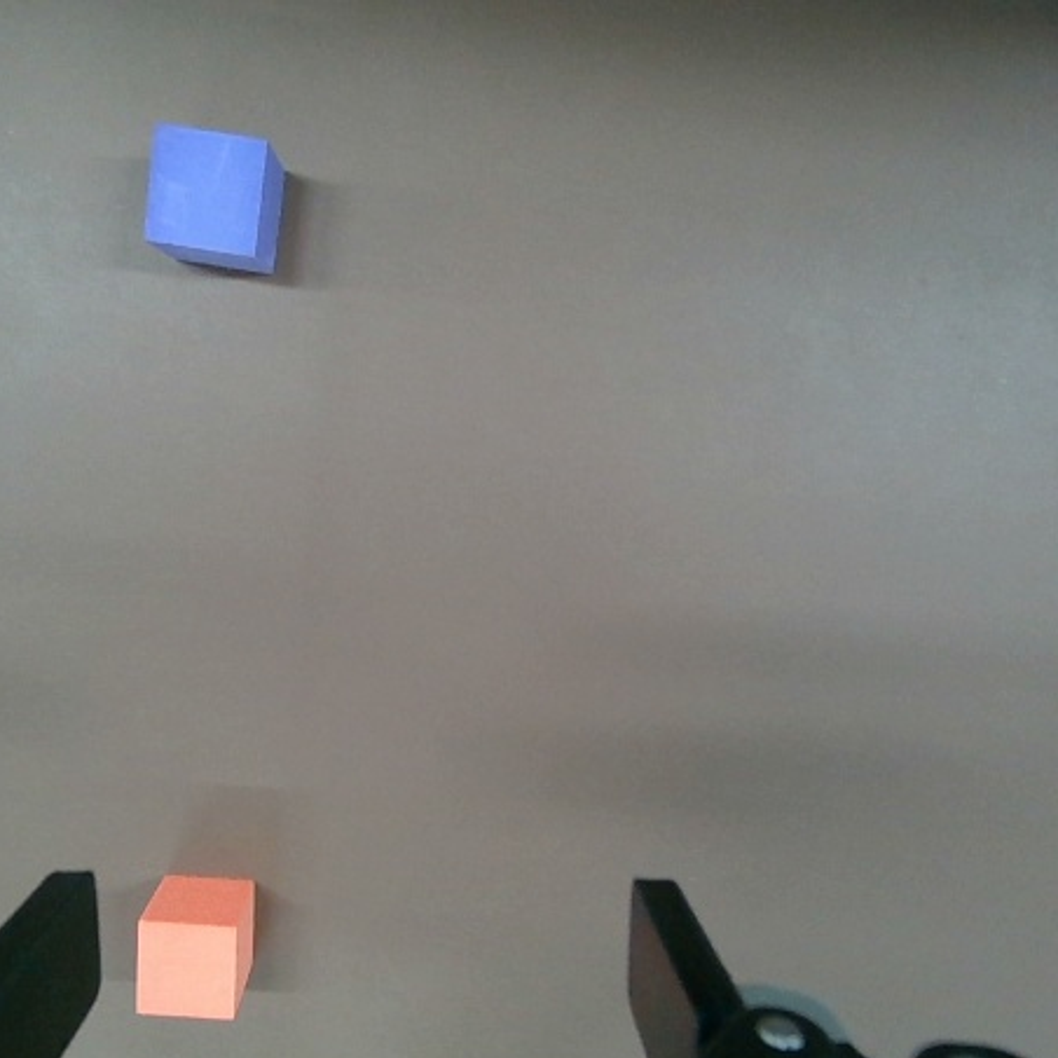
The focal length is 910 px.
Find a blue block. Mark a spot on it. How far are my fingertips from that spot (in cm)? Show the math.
Where the fingertips would meet: at (372, 895), depth ≈ 16.4 cm
Blue block: at (216, 181), depth ≈ 47.1 cm
Forward = object depth - fingertip depth = 47.1 - 16.4 = 30.7 cm
Right of the fingertips ≈ -10.2 cm
Down from the fingertips ≈ -26.1 cm
Distance = √(forward² + right² + down²) = √(30.7² + (-10.2)² + (-26.1)²) = 41.6 cm
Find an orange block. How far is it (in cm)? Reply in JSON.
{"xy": [195, 949], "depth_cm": 54.5}
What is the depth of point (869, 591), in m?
0.574
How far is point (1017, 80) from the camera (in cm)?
52.4
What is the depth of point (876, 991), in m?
0.621
